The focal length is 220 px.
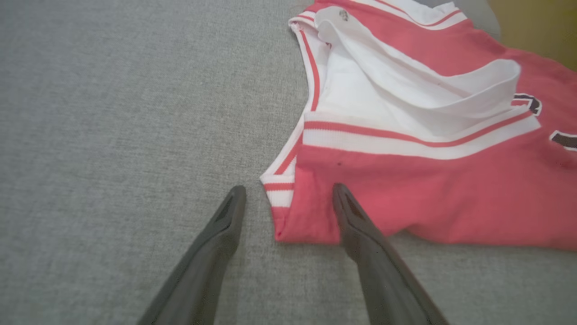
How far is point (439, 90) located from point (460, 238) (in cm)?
9.5

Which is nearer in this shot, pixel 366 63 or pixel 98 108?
pixel 98 108

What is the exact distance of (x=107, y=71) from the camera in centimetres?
11.9

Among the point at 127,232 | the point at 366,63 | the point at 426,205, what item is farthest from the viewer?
the point at 366,63

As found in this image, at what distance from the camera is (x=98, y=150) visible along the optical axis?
0.098 meters

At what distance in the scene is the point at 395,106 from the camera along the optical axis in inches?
5.28

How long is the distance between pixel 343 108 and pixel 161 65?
10.9cm

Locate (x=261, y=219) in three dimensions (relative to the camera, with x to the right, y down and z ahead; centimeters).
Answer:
(-1.2, 2.1, 9.9)

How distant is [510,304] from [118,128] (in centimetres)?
21.7

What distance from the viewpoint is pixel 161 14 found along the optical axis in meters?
0.152

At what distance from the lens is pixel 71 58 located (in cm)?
12.0

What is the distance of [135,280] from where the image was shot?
8.1cm

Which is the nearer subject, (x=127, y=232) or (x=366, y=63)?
(x=127, y=232)

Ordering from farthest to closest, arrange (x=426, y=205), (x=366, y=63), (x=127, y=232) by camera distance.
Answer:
(x=366, y=63)
(x=426, y=205)
(x=127, y=232)

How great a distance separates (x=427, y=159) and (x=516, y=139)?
0.073 meters

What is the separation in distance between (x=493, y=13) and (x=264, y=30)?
0.661m

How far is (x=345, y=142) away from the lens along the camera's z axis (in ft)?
0.349

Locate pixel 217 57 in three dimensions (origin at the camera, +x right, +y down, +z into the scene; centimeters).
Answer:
(-4.5, -7.3, 14.0)

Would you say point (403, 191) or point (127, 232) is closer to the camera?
point (127, 232)

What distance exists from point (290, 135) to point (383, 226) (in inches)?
2.58

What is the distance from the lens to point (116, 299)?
0.253 feet

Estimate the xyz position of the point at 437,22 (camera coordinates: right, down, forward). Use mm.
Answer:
(157, -158, 224)

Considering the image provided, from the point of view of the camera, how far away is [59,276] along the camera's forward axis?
76mm
